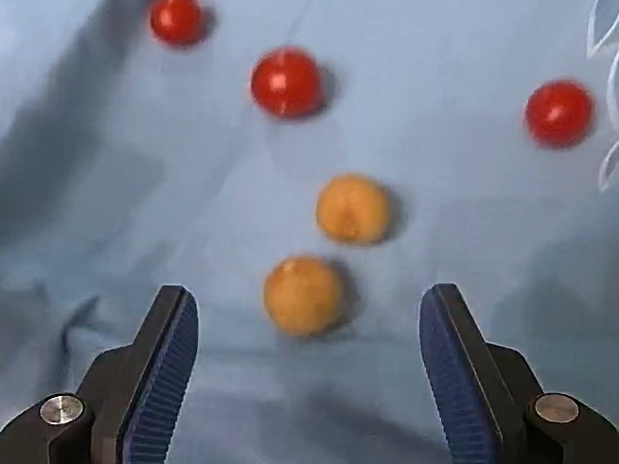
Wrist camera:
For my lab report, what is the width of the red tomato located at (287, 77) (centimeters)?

3.0

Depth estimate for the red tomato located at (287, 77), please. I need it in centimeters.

23.7

